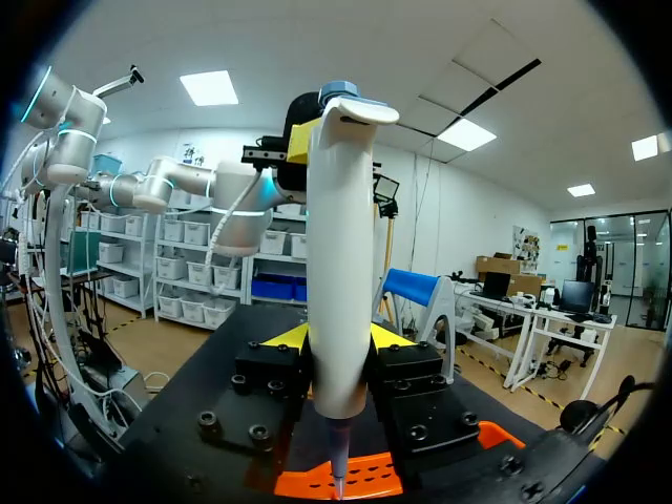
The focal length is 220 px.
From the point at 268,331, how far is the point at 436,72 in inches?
85.29

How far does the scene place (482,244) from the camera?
3.240 meters

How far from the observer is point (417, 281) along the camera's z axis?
1.668 ft

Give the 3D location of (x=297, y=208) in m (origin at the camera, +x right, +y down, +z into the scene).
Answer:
(-0.447, -0.389, 2.248)

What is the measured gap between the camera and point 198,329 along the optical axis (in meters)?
2.015

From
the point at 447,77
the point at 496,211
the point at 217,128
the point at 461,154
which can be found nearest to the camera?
the point at 447,77

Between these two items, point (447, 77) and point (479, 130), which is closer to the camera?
point (447, 77)

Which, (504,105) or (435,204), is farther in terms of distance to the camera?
(435,204)

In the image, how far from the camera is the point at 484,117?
5.663ft

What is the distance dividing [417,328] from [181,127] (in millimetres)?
4610

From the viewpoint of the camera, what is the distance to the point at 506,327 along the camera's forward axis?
8.087 ft

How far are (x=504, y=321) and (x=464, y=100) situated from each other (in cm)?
294.2

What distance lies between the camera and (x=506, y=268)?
9.690 feet

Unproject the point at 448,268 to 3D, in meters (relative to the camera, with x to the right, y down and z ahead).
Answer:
(1.645, 0.340, 3.079)

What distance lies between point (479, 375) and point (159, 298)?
3439mm

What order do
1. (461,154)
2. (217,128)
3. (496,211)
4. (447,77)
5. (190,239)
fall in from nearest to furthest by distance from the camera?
(447,77)
(190,239)
(217,128)
(461,154)
(496,211)

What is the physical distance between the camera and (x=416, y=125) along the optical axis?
227.3cm

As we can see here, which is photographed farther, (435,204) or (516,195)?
(516,195)

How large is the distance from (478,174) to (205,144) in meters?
4.424

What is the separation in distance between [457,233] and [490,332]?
1596mm

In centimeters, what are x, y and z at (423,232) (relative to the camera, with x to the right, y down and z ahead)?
(117.9, -19.0, 299.8)

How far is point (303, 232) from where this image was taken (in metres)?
2.561

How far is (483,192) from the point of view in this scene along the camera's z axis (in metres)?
3.280
